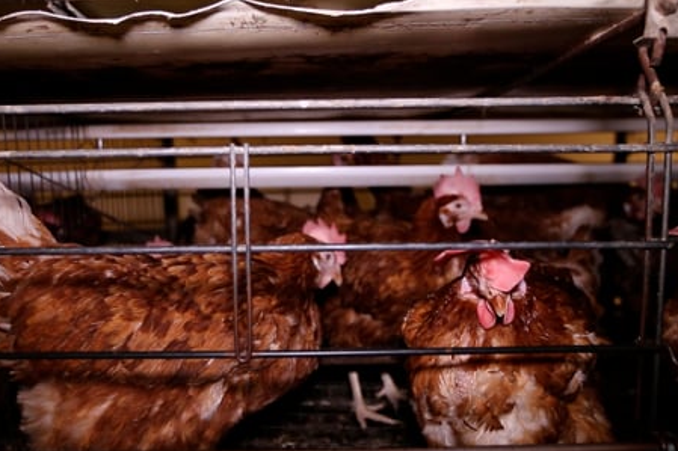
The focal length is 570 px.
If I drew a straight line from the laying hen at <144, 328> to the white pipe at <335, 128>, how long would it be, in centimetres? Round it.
approx 36 centimetres

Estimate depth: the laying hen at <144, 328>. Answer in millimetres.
About 521 millimetres from the camera.

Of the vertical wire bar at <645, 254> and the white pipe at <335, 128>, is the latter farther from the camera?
Yes.

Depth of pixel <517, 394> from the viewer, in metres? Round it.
I'd say 0.50 metres.

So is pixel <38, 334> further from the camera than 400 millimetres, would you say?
Yes.

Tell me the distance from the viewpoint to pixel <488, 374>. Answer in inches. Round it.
Roughly 20 inches.

